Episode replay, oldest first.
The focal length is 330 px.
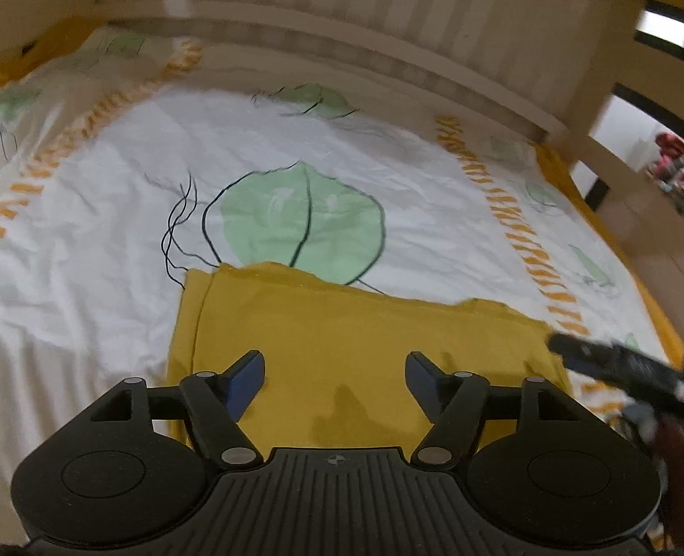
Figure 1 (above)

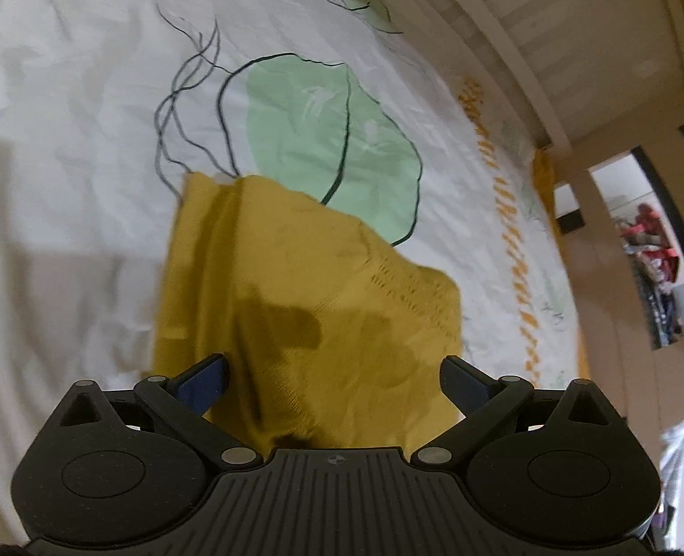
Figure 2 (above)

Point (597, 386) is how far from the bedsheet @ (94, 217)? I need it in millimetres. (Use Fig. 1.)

654 mm

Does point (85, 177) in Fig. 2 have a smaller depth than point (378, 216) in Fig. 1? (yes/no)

yes

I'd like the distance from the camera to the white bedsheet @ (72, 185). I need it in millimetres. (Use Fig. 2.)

118 mm

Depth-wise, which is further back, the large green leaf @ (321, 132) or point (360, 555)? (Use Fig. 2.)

the large green leaf @ (321, 132)

